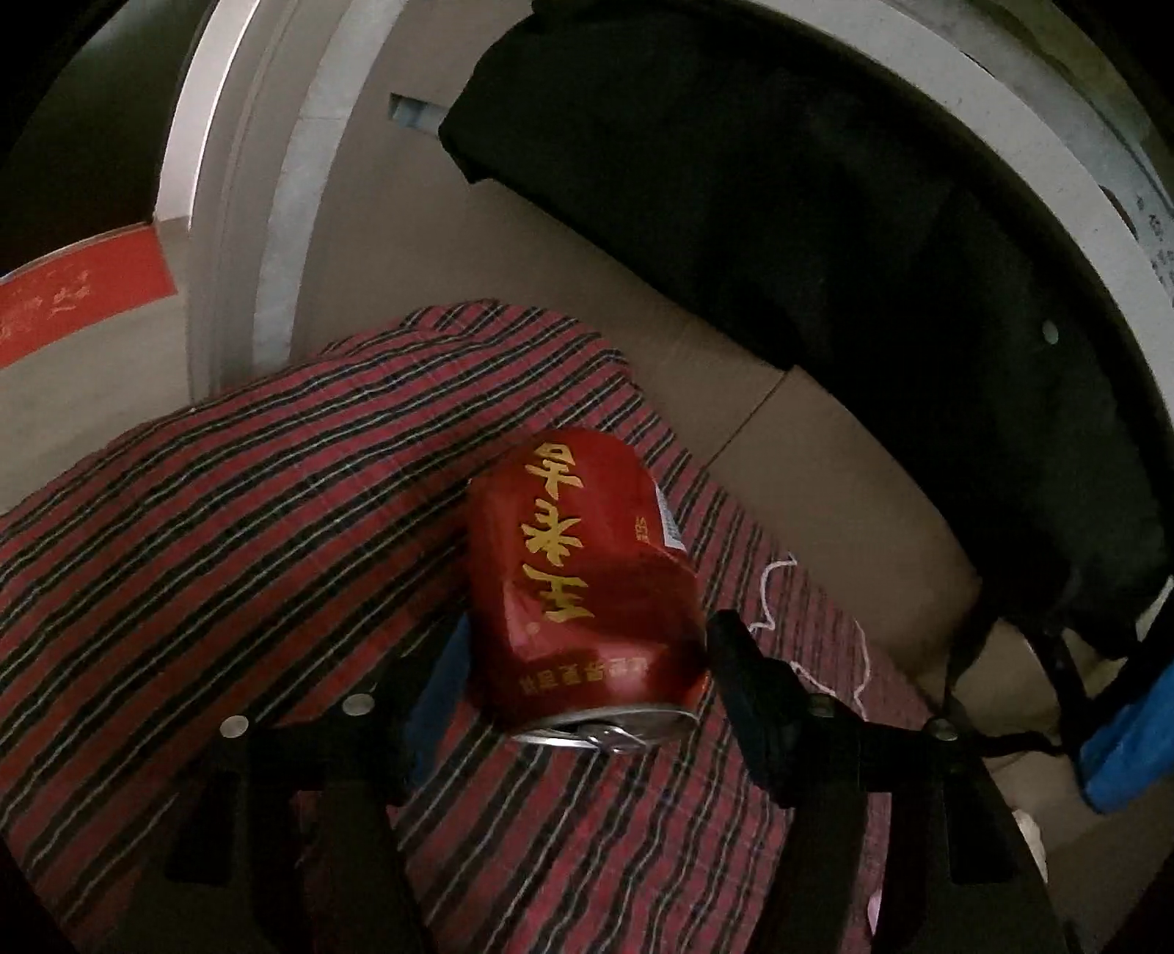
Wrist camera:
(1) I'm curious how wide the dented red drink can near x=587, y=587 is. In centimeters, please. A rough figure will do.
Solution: 7
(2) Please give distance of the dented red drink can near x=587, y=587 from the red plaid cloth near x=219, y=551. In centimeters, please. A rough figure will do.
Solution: 12
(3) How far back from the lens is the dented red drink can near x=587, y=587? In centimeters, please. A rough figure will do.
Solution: 12
